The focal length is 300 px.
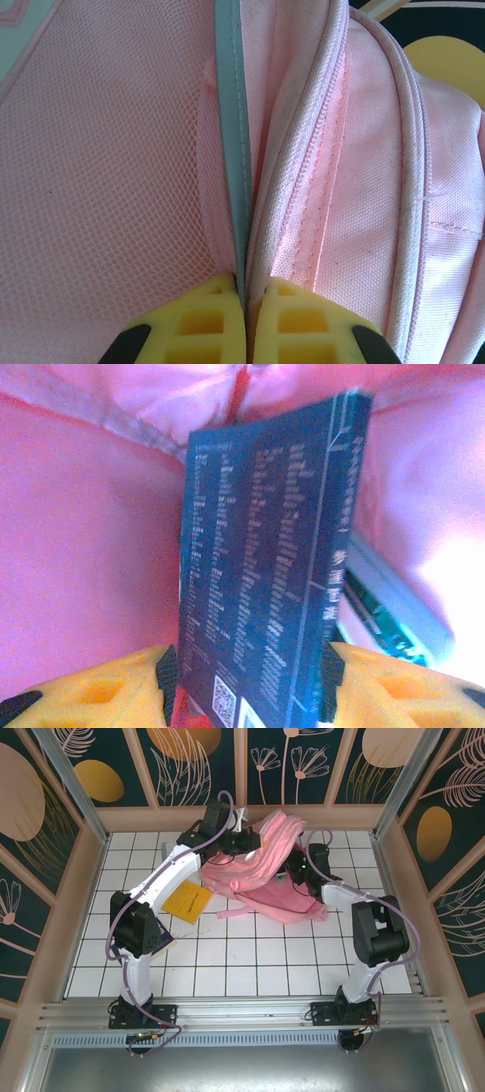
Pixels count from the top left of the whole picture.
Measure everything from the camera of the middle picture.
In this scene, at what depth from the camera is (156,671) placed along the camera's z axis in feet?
0.246

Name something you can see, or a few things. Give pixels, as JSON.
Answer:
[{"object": "code square", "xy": [224, 695]}, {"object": "navy book", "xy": [258, 553]}]

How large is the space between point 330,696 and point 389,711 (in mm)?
32

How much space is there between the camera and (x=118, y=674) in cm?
7.1

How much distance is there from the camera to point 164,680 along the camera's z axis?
0.267 ft

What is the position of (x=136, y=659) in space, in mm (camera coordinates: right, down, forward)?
(-28, 29, 79)

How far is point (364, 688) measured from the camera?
6.3 cm

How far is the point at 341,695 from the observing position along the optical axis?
0.074m

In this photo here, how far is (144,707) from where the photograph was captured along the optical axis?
0.220ft

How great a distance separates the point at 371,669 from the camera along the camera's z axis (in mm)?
70

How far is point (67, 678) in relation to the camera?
69 millimetres

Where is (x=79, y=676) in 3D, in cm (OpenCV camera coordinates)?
(-3.8, 3.0, 6.9)
